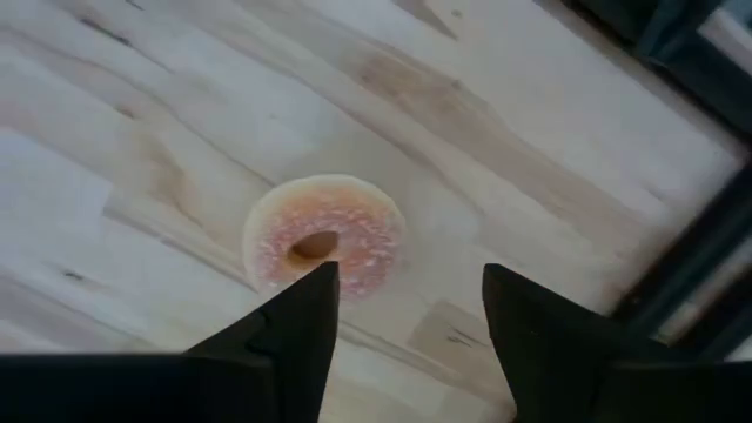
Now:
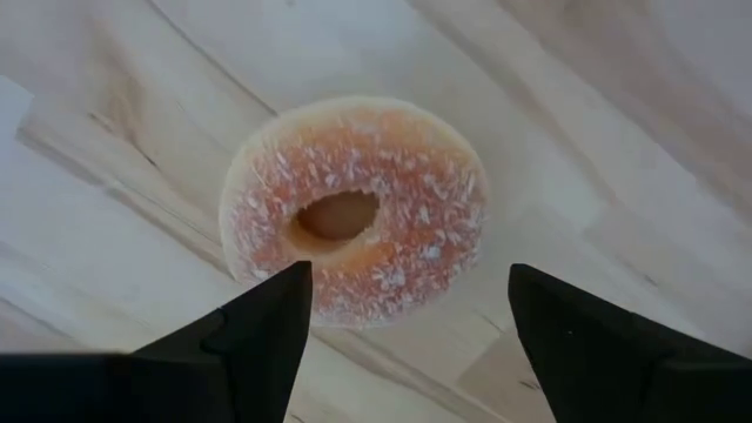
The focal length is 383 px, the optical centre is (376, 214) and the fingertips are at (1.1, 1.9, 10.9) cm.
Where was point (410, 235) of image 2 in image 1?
[357, 254]
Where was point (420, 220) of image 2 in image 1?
[361, 246]
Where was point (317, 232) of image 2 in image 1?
[304, 254]
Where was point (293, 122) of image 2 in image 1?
[284, 195]
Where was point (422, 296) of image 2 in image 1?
[370, 288]
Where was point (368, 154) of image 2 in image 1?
[328, 212]
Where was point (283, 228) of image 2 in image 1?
[283, 257]
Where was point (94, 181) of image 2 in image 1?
[154, 234]
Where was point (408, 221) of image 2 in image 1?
[355, 246]
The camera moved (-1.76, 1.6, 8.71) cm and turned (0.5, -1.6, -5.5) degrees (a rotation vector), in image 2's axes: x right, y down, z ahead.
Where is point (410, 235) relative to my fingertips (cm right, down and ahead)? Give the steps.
Same point in image 1: (357, 254)
Lens distortion: small
Without the rotation = (357, 254) rotated by (-0.5, 1.6, 5.5) degrees = (364, 256)
Disparity in x = 364 - 410 = -46 px
Pixels from centre = 364 - 376 = -12 px
Depth = (focal length · move right - pixels from centre · move ahead) / disparity = (383 · (-1.76) - (-12) · 8.71) / (-46) = (-674.08 - (-104.52)) / (-46) = -569.56 / (-46) = 12.4 cm
Right of the camera = (x - centre x) · depth / focal length = (410 - 376) · 12.4 / 383 = 1.1 cm
Down from the camera = (y - centre y) · depth / focal length = (235 - 214) · 12.4 / 383 = 0.7 cm
From the fingertips = (right, down, depth) - fingertips = (1.1, 0.7, 12.4) - (1.1, 1.9, 10.9) = (0.0, -1.2, 1.5) cm
Between the fingers? no
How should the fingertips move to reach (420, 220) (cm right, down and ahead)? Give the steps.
Same point in image 1: (361, 246)
Lens distortion: small
Without the rotation = (361, 246) rotated by (-0.5, 1.6, 5.5) degrees = (369, 248)
Disparity in x = 369 - 420 = -51 px
Pixels from centre = 369 - 376 = -7 px
Depth = (focal length · move right - pixels from centre · move ahead) / disparity = (383 · (-1.76) - (-7) · 8.71) / (-51) = (-674.08 - (-60.97)) / (-51) = -613.11 / (-51) = 12.0 cm
Right of the camera = (x - centre x) · depth / focal length = (420 - 376) · 12.0 / 383 = 1.4 cm
Down from the camera = (y - centre y) · depth / focal length = (220 - 214) · 12.0 / 383 = 0.2 cm
From the fingertips = (right, down, depth) - fingertips = (1.4, 0.2, 12.0) - (1.1, 1.9, 10.9) = (0.3, -1.7, 1.1) cm
Between the fingers? no
